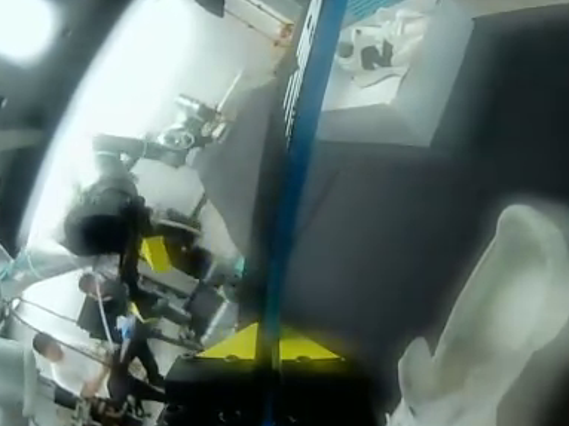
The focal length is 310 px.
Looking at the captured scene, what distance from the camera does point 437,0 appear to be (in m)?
0.39

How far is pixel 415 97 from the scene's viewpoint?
40.7cm

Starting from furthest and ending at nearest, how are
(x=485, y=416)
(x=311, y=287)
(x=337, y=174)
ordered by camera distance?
(x=337, y=174), (x=311, y=287), (x=485, y=416)

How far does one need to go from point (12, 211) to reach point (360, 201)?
15.807 ft

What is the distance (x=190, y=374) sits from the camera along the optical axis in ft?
0.25

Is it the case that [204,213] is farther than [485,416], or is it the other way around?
[204,213]

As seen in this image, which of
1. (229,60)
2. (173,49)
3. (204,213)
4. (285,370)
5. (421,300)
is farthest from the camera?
(204,213)

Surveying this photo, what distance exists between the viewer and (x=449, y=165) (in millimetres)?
389

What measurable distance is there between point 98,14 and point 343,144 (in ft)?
15.40

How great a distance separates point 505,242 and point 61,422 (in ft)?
17.47

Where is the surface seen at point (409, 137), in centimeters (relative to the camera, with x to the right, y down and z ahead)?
(19.4, -11.7, 45.0)

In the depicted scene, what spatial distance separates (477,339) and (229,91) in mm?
4761

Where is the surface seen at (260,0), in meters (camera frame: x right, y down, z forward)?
(-0.346, -3.355, 4.134)

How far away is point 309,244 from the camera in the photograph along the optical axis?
60.4 centimetres

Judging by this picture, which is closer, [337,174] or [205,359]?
[205,359]

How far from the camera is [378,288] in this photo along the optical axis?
40.9 centimetres

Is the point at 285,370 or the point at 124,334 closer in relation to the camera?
the point at 285,370

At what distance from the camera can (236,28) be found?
13.767 ft

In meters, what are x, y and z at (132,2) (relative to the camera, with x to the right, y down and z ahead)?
(-2.212, -3.132, 3.473)

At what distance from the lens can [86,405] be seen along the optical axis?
320.1cm

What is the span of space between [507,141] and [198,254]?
8.207ft

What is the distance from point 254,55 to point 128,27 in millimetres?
2010

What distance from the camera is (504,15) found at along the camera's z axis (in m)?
0.36
